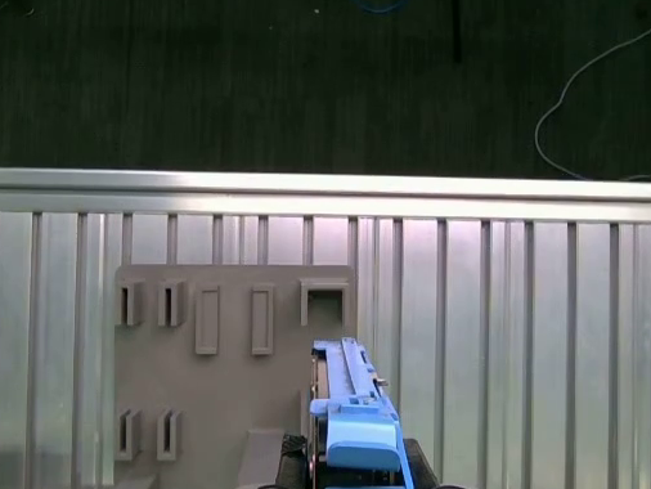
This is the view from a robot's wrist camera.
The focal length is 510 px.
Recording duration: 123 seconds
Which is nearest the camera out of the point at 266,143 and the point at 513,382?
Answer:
the point at 513,382
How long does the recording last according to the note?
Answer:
The recording lasts 123 seconds.
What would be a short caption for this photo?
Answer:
Slotted plate on ribbed metal surface
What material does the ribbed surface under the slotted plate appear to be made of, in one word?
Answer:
Metal
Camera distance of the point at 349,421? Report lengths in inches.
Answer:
4.9 inches
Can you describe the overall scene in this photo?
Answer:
A grey plate with raised slots and holders lies on a ribbed, silvery metal surface, with a light blue and black device at the bottom of the view. Beyond the metal edge is a dark floor with a thin pale cable lying on it.
